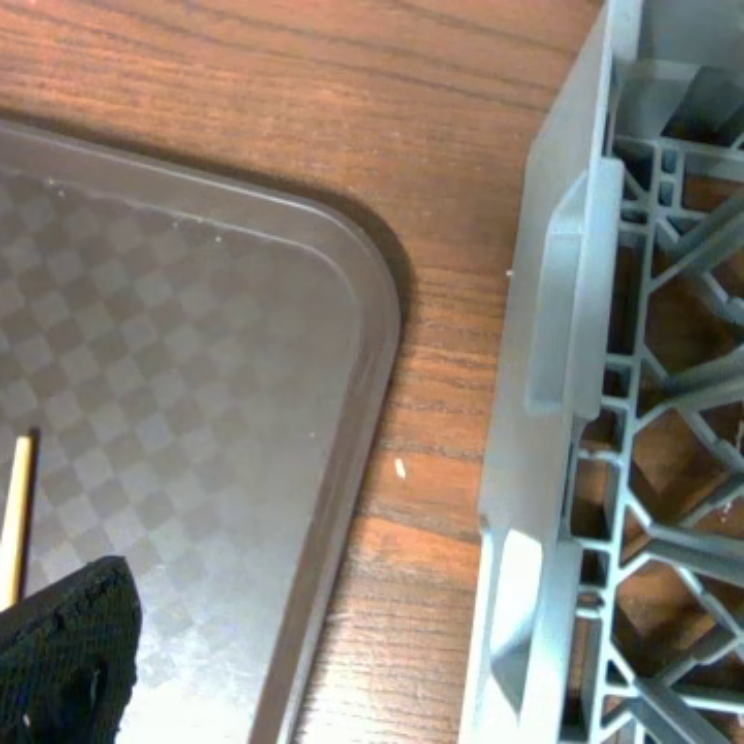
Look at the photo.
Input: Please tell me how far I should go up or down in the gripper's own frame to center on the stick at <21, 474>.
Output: Down by 2.5 in.
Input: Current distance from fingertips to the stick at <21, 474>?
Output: 8.3 in.
